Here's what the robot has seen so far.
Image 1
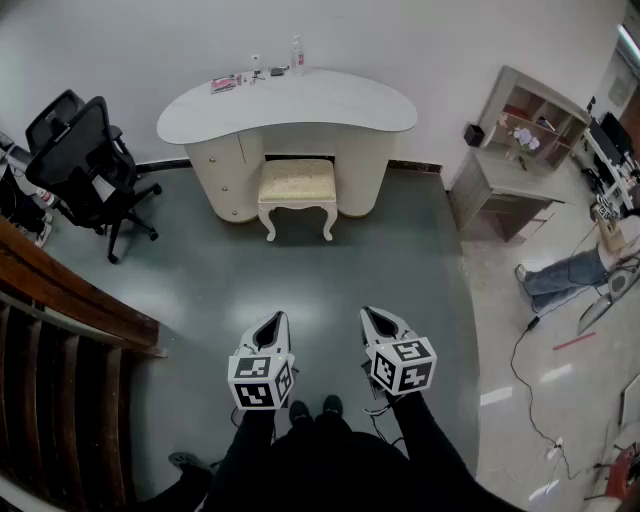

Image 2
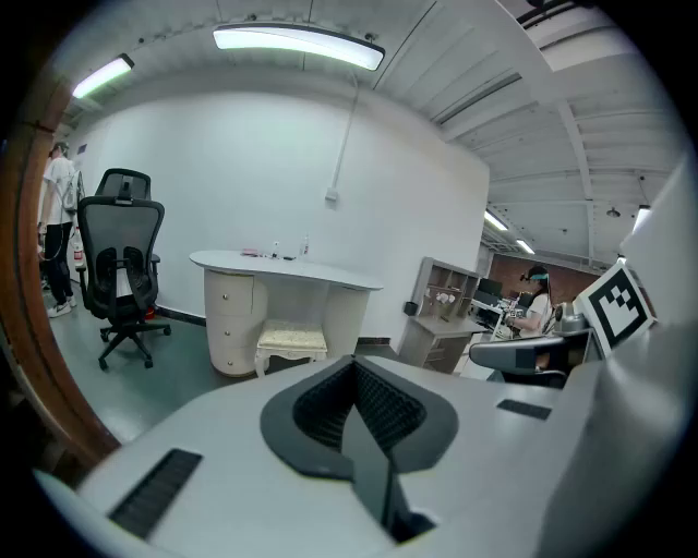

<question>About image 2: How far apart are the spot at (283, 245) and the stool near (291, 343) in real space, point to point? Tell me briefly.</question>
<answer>78 centimeters</answer>
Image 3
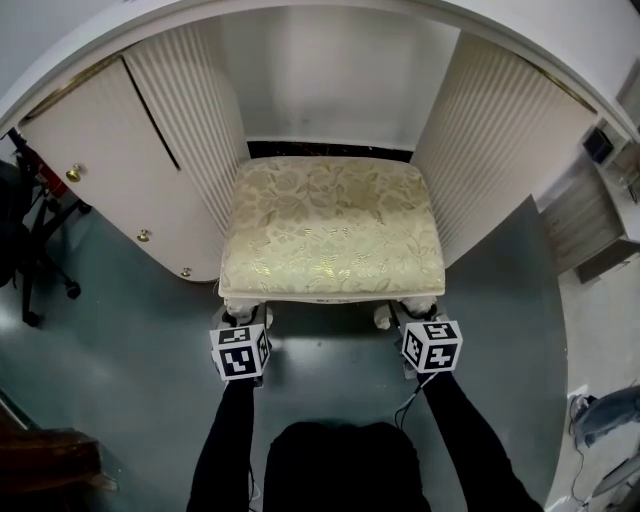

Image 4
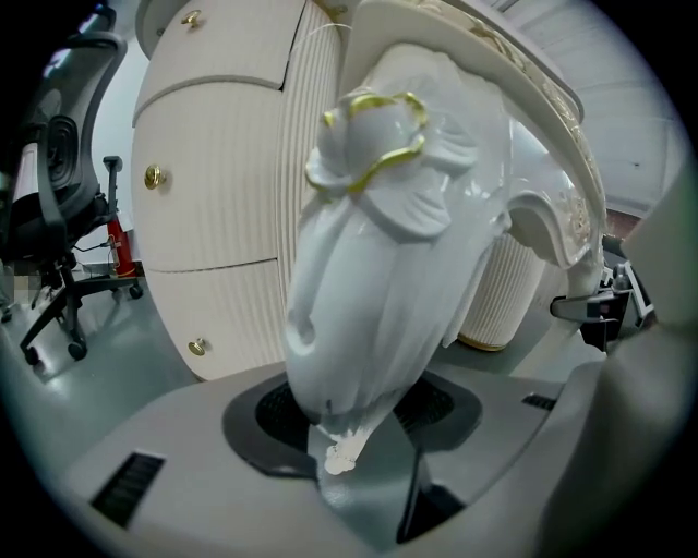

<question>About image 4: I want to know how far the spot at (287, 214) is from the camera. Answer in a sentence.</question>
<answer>It's about 21 centimeters away.</answer>
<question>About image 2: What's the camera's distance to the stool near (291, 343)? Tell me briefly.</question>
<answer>Estimated at 78 centimeters.</answer>
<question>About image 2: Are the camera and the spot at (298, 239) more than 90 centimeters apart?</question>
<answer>Yes.</answer>
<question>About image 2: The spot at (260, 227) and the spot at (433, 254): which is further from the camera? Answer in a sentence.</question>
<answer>I think the spot at (433, 254).</answer>
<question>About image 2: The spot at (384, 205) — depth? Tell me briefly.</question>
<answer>Roughly 138 centimeters from the viewpoint.</answer>
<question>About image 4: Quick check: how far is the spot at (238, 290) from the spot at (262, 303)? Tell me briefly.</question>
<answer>Straight line: 4 centimeters.</answer>
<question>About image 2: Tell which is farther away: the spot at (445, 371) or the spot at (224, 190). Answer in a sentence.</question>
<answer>The spot at (445, 371) lies farther out.</answer>
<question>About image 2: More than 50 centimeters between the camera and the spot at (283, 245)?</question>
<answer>Yes.</answer>
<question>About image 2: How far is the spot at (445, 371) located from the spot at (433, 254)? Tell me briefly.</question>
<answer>About 144 centimeters apart.</answer>
